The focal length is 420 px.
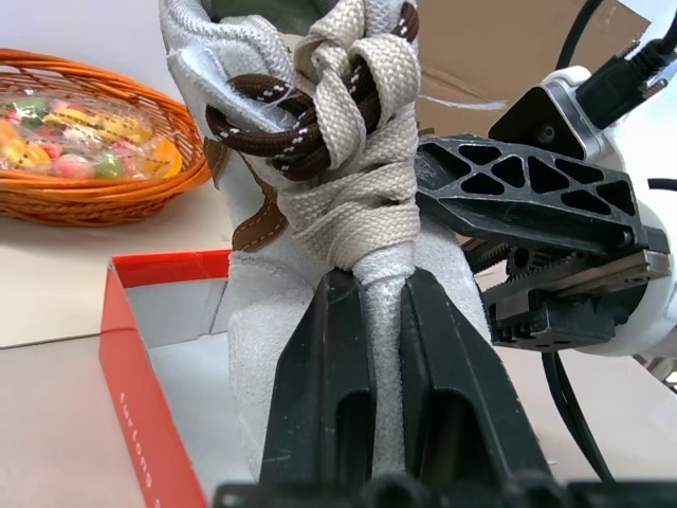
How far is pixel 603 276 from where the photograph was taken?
0.116 m

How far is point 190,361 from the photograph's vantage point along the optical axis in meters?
0.286

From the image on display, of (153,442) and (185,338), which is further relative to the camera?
(185,338)

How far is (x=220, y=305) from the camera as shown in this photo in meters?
0.300

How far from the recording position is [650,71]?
12.9 centimetres

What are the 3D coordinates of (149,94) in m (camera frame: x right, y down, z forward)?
(-0.215, -0.185, 0.473)

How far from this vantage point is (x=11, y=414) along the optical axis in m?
0.219

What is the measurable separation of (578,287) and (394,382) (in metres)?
0.079

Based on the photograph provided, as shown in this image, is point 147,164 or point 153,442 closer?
point 153,442

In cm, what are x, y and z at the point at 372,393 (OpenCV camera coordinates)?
(0.5, 2.0, 6.1)

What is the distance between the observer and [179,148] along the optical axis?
0.460m

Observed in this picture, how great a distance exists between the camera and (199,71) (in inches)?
3.00

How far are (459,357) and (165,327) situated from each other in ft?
0.842

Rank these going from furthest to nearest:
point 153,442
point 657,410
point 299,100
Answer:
point 657,410, point 153,442, point 299,100

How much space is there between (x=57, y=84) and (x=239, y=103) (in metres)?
0.490

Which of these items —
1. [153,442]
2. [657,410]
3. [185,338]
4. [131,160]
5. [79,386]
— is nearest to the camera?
[153,442]

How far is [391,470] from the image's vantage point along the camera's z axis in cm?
7.2

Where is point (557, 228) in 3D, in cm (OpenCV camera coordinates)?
(5.9, -0.7, 11.0)

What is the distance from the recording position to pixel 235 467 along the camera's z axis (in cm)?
24.2

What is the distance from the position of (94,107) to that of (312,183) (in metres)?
0.430

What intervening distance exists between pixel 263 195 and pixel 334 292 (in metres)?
0.043

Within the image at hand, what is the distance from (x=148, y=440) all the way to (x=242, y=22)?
0.657 feet

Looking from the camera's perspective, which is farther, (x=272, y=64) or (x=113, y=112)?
(x=113, y=112)
